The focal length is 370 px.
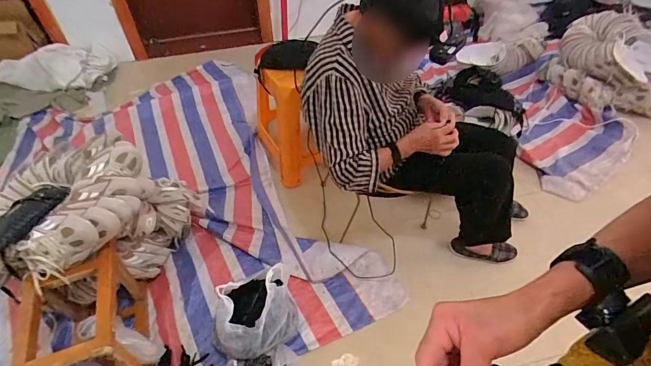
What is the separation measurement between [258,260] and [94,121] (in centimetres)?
120.5

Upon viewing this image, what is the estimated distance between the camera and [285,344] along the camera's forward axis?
1.150 metres

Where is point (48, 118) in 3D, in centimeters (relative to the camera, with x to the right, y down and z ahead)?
(-153.6, -35.5, 196.2)

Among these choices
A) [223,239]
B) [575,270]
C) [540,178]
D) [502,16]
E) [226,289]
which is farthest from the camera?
[502,16]

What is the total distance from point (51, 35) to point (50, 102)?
51.1 cm

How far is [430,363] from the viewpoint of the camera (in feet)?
0.972

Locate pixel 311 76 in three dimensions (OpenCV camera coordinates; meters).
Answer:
(-0.039, -0.296, 1.020)

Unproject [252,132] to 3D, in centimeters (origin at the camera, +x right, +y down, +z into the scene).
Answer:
(-36.4, -24.7, 179.2)

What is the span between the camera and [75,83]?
6.831ft

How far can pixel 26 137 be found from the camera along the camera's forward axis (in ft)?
5.666

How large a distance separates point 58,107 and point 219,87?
909mm

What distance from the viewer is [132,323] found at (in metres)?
1.200

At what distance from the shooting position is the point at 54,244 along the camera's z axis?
35.91 inches

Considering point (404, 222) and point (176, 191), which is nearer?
point (176, 191)

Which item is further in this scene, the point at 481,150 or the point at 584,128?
the point at 584,128

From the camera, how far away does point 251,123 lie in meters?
1.912

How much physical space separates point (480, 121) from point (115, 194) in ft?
4.841

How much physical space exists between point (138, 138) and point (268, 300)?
1417mm

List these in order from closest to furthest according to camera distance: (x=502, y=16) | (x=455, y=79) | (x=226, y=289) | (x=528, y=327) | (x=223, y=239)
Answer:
(x=528, y=327) → (x=226, y=289) → (x=223, y=239) → (x=455, y=79) → (x=502, y=16)

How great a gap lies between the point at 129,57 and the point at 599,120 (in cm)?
278.1

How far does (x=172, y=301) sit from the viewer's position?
4.070 feet

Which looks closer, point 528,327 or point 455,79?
point 528,327

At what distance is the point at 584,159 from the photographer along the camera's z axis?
5.582ft
